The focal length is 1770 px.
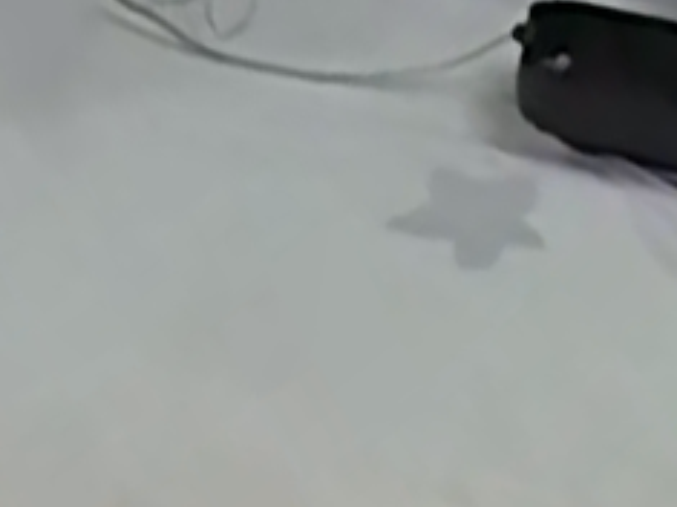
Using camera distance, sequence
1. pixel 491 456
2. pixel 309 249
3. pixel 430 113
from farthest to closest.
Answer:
pixel 430 113 → pixel 309 249 → pixel 491 456

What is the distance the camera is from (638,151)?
503 millimetres

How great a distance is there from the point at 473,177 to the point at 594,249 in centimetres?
4.0

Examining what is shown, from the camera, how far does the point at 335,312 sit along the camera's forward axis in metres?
0.439

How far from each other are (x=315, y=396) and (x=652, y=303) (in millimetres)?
93

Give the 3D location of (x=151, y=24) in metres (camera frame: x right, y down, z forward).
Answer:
(-0.055, -0.067, 0.521)

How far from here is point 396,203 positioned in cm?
47.0

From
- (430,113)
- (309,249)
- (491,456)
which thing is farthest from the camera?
(430,113)

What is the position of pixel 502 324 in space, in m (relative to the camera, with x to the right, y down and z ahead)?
(0.041, 0.018, 0.442)

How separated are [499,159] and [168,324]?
0.113 m

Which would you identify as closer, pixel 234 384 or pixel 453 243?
pixel 234 384

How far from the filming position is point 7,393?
0.417 meters

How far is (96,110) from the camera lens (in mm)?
507

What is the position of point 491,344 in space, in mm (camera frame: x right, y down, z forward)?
(37, 22, 434)

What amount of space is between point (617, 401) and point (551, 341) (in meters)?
0.027

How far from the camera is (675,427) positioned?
0.412 m

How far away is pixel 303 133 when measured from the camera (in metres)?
0.494

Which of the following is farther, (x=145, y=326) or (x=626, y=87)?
(x=626, y=87)

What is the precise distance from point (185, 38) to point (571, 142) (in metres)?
0.118

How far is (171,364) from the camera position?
42.0 cm

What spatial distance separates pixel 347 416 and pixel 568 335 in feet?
0.208

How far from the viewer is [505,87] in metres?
0.510

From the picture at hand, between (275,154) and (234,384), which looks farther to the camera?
(275,154)
